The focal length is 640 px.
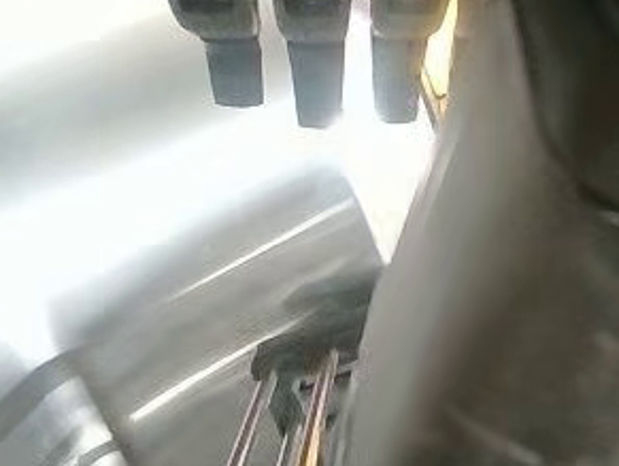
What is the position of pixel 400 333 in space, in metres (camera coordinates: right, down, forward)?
(0.011, 0.012, 0.080)

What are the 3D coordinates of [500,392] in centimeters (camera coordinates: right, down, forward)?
(2.1, 1.7, 7.0)

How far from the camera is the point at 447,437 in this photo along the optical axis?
0.251 ft

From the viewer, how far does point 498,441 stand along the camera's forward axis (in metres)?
0.073

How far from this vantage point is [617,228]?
0.052m

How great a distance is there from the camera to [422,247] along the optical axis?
7.4 centimetres

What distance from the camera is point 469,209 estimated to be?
0.065m

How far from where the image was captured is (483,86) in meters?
0.061

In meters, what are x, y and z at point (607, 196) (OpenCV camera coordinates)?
(0.025, -0.003, 0.052)

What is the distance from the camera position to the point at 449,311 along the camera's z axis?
72 millimetres

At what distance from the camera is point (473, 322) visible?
0.070 meters

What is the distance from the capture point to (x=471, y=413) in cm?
7.4

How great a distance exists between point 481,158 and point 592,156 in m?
0.012
